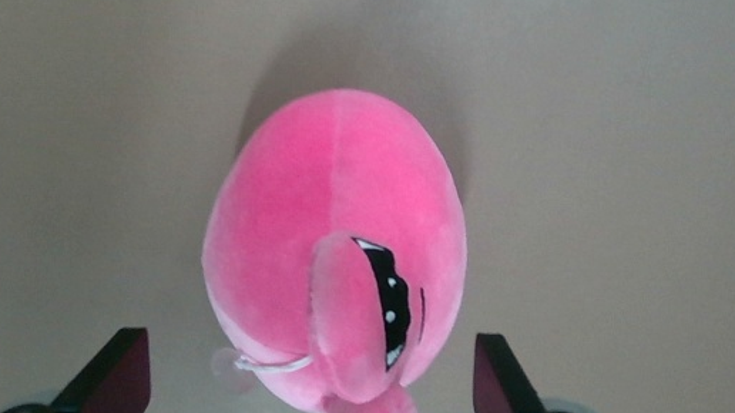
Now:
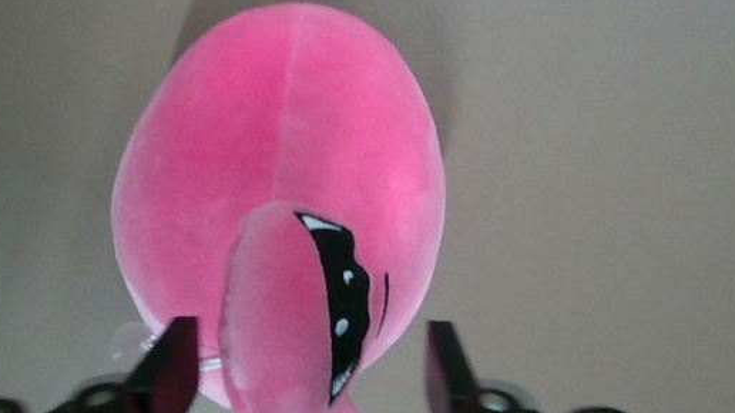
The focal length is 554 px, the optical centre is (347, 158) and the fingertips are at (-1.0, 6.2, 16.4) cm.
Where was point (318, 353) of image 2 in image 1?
[375, 329]
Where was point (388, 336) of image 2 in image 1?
[428, 344]
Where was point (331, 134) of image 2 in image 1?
[370, 185]
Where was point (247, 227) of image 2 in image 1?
[319, 248]
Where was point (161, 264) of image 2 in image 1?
[251, 292]
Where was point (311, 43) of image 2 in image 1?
[349, 119]
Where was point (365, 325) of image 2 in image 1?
[407, 319]
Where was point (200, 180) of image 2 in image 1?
[277, 226]
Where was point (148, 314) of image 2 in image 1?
[241, 334]
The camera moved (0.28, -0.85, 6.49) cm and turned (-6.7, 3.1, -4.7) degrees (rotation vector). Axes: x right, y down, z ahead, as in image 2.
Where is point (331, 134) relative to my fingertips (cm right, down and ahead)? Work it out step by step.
In image 1: (370, 185)
Lens distortion: small
With the camera's turn undone = (370, 185) rotated by (6.7, -3.1, 4.7) degrees = (340, 121)
Disparity in y = 121 - 134 = -13 px
Pixels from centre = 121 - 158 = -37 px
Depth = (focal length * move down - pixels from centre * move ahead) / disparity = (554 * (-0.85) - (-37) * 6.49) / (-13) = (-470.9 - (-240.13)) / (-13) = -230.77 / (-13) = 17.8 cm
Right of the camera = (x - centre x) * depth / focal length = (331 - 347) * 17.8 / 554 = -0.5 cm
Down from the camera = (y - centre y) * depth / focal length = (134 - 158) * 17.8 / 554 = -0.8 cm
From the fingertips = (right, down, depth) - fingertips = (-0.5, -0.8, 17.8) - (-1.0, 6.2, 16.4) = (0.5, -7.0, 1.4) cm
Between the fingers? no
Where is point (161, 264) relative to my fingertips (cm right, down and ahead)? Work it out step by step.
In image 1: (251, 292)
Lens distortion: small
With the camera's turn undone = (251, 292) rotated by (6.7, -3.1, 4.7) degrees = (214, 217)
Disparity in x = 214 - 161 = 53 px
Pixels from centre = 214 - 347 = -133 px
Depth = (focal length * move right - pixels from centre * move ahead) / disparity = (554 * 0.28 - (-133) * 6.49) / 53 = (155.12 - (-863.17)) / 53 = 1018.29 / 53 = 19.2 cm
Right of the camera = (x - centre x) * depth / focal length = (161 - 347) * 19.2 / 554 = -6.4 cm
Down from the camera = (y - centre y) * depth / focal length = (264 - 158) * 19.2 / 554 = 3.7 cm
From the fingertips = (right, down, depth) - fingertips = (-6.4, 3.7, 19.2) - (-1.0, 6.2, 16.4) = (-5.4, -2.5, 2.8) cm
Between the fingers? no
